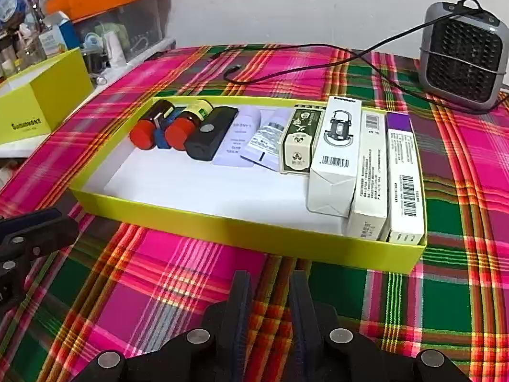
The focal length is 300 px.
Horizontally speaking, does the grey heater @ (x=465, y=51) need to move left or right to be in the middle of the image?
Answer: Left
quick one: does the white box @ (x=335, y=161) move right or left to get to the yellow-green box @ (x=34, y=100)?
Answer: Left
If the gripper picked up the white box @ (x=335, y=161), would it bring it closer to the camera or farther from the camera to place it at the yellow-green box @ (x=34, y=100)?
Answer: Farther
Is the white box @ (x=335, y=161) too wide relative to a 1.6 cm gripper opening? Yes or no?
Answer: Yes
